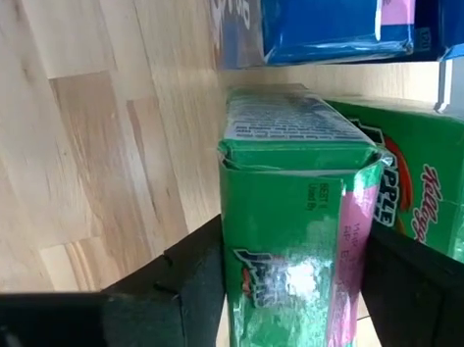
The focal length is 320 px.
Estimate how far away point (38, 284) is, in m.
0.246
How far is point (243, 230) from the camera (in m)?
0.078
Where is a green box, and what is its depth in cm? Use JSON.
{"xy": [301, 166], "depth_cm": 7.5}
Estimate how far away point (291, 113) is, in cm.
11.2
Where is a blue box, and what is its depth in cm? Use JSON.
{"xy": [275, 28], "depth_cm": 7.7}
